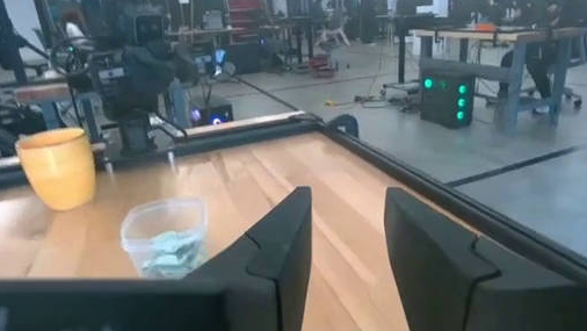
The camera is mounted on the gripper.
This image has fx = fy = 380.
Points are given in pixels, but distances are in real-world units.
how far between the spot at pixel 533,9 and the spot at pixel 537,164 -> Approximately 1.56 meters.
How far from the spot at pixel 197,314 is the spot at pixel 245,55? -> Straight line: 5.39 meters.
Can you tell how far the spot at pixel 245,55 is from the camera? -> Close to 5.16 meters.
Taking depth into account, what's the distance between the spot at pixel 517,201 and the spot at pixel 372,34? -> The distance is about 3.47 meters.
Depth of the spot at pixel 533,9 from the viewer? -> Its depth is about 3.26 meters.
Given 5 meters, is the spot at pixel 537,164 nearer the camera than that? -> yes
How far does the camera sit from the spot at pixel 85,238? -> 0.48 meters or so.
